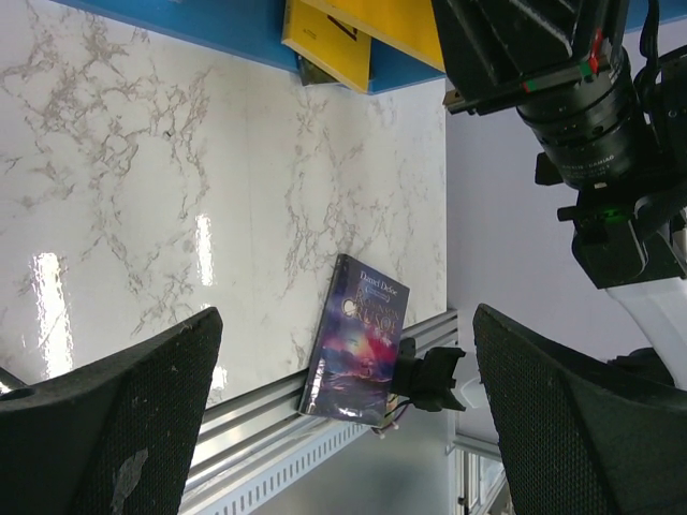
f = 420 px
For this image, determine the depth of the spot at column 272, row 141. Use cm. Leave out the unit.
49.2
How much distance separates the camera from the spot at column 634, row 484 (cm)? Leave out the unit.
6.5
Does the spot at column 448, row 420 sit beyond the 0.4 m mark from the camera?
Yes.
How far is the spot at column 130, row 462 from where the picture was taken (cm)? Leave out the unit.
8.9
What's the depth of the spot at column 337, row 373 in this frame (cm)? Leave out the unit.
56.2
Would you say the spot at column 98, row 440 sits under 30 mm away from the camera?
No.
